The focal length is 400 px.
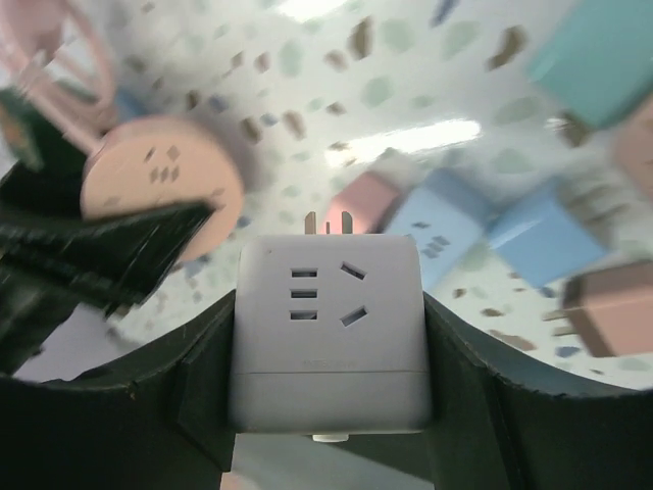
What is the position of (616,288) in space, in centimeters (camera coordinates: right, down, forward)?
(13.9, 1.8, 19.6)

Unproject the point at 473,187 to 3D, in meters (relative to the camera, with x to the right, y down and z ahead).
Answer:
(0.079, -0.036, 0.227)

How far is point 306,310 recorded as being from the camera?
4.64 inches

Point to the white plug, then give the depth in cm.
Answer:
(327,327), 11.5 cm

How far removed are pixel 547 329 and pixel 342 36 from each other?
0.217m

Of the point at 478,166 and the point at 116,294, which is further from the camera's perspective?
the point at 116,294

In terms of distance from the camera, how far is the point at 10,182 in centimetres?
25.5

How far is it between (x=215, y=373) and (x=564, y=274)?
0.574ft

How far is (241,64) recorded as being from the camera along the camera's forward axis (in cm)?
26.0

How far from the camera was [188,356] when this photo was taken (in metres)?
0.088

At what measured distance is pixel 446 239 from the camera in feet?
0.733

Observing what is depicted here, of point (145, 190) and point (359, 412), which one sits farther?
point (145, 190)

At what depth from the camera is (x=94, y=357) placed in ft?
2.674

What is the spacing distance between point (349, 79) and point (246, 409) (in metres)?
0.189

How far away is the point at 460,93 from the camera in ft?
0.660

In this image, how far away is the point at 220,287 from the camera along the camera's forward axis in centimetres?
45.4

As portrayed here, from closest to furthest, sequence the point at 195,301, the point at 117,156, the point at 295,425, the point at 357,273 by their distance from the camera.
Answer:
the point at 295,425 → the point at 357,273 → the point at 117,156 → the point at 195,301

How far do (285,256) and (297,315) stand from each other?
2.0 centimetres
